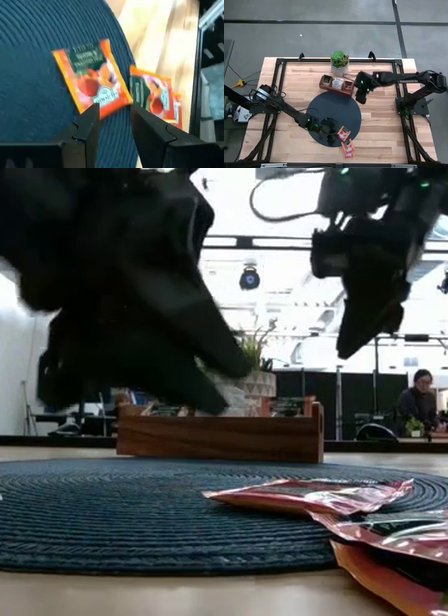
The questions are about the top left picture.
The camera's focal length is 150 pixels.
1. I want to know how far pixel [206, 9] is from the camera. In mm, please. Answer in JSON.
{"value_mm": 406}
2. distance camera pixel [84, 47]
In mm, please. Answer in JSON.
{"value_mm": 161}
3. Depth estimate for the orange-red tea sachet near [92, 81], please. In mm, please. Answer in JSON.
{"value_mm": 153}
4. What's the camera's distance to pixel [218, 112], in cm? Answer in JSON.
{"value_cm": 184.8}
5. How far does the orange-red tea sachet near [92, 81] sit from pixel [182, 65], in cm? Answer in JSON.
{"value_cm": 19.1}
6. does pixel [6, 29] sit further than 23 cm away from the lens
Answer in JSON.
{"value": false}
